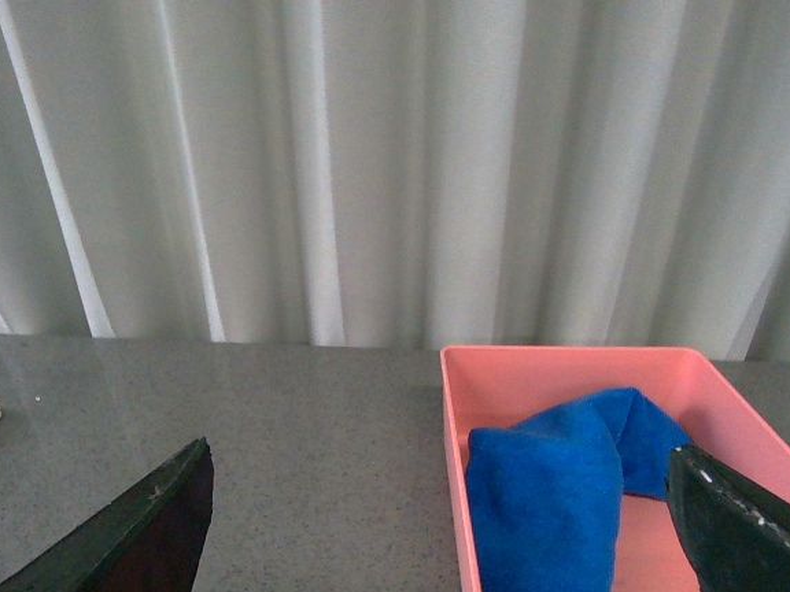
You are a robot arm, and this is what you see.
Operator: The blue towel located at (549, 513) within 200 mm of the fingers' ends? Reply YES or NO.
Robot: NO
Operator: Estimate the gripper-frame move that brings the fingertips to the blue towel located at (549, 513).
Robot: right by 106 mm, down by 230 mm, forward by 193 mm
